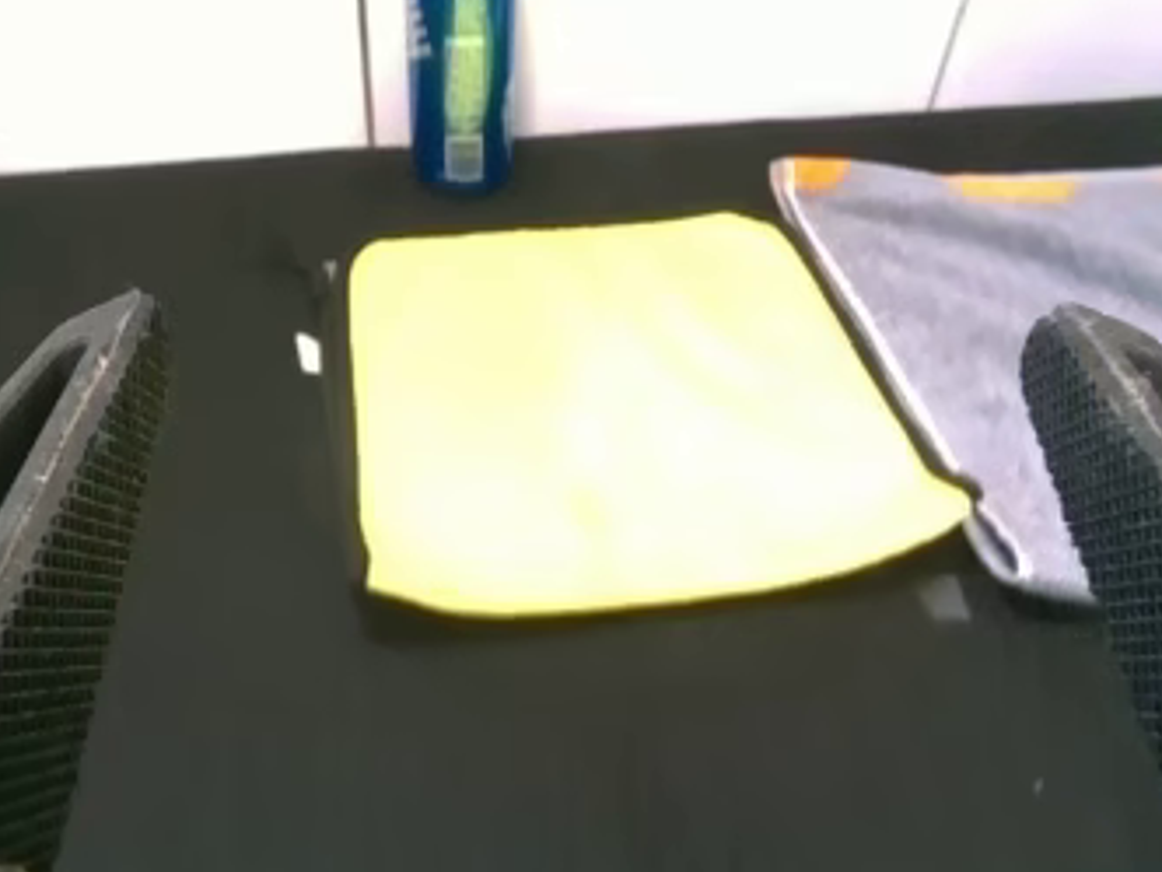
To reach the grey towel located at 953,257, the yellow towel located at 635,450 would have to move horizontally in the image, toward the right.
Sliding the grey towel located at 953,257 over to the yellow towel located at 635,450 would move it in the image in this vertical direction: down.
